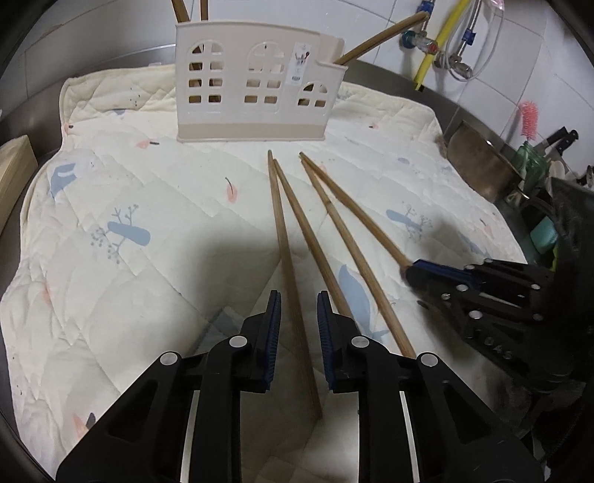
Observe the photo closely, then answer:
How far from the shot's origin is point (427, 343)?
0.454 feet

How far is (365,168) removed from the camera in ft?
0.870

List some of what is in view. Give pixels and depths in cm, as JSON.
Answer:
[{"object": "metal pot", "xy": [479, 164], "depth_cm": 30.1}, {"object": "beige house-shaped utensil holder", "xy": [253, 86], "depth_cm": 19.8}, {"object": "quilted cloth", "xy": [156, 208], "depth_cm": 16.2}]

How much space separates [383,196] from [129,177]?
26.8cm

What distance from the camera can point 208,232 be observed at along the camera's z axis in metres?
0.161

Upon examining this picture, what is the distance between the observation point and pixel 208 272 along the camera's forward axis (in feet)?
0.467

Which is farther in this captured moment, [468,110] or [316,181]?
[468,110]

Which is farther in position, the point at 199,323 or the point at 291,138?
the point at 291,138

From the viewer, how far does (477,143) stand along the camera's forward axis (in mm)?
287

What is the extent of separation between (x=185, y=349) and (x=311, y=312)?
8.1 cm

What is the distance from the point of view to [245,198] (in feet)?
0.624

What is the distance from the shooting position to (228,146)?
23.6 cm

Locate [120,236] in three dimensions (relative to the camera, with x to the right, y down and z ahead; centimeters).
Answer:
(-13.9, -0.3, 13.8)

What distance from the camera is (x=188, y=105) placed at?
0.196 meters

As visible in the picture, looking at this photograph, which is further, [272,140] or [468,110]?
[468,110]

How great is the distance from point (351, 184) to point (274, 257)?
0.415 ft

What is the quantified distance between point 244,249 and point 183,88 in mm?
185

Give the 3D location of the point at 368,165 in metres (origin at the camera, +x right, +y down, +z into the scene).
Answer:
(0.087, -0.094, 0.271)
